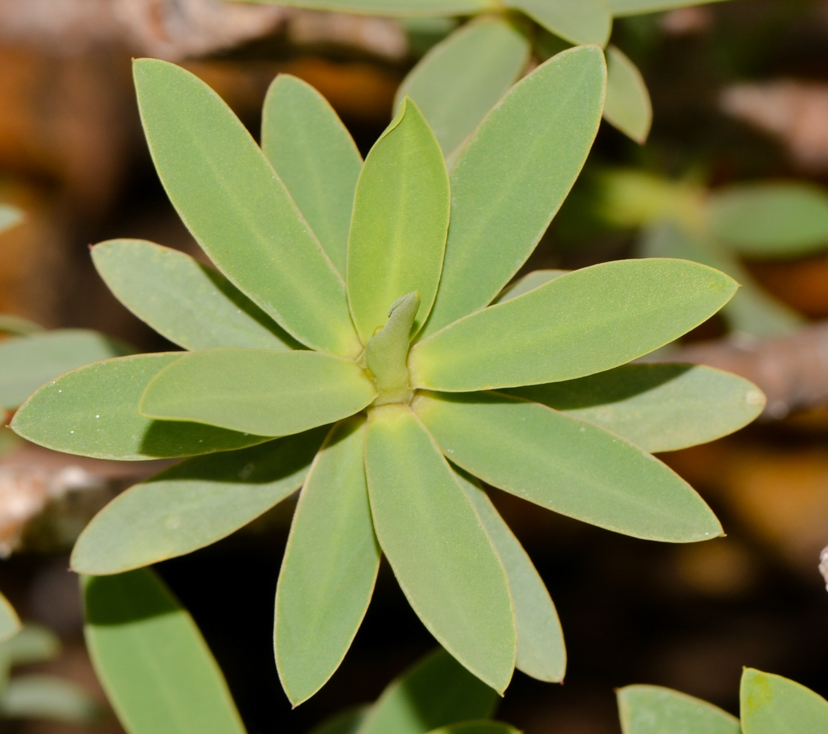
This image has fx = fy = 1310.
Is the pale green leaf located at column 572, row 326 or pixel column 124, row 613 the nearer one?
the pale green leaf located at column 572, row 326
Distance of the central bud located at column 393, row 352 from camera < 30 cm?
yes
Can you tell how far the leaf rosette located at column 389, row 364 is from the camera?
roughly 13.7 cm
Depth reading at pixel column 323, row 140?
roughly 14.6 cm
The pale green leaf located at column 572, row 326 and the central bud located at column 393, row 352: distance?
roughly 1.9 cm
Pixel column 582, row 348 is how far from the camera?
roughly 13.1 cm
